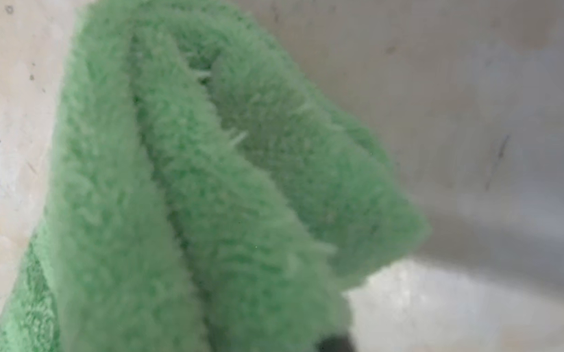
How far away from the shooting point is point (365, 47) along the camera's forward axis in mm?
107

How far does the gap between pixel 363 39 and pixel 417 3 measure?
0.01 metres

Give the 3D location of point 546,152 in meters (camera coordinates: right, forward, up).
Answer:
(0.050, 0.108, 0.005)

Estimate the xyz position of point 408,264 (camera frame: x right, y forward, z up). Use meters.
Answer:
(0.028, 0.125, -0.020)

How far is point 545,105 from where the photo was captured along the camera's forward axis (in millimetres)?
104

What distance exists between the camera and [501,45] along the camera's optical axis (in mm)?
102

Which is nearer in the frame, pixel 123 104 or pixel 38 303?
pixel 123 104

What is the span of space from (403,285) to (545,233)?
0.103 ft

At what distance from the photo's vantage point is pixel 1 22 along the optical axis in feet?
0.42

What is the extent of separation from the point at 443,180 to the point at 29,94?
121mm

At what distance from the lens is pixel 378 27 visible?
10.5 cm

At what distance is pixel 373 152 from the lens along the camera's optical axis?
113 mm

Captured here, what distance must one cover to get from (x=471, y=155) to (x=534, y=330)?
41mm

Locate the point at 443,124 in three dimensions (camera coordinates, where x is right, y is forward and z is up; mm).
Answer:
(32, 110, 11)

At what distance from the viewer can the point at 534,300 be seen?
121 mm

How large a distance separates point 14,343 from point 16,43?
0.09 meters

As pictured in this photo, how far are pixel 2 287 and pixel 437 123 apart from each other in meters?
0.18

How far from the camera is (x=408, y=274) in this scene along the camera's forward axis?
0.13 metres

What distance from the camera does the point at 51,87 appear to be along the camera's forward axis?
0.435 feet
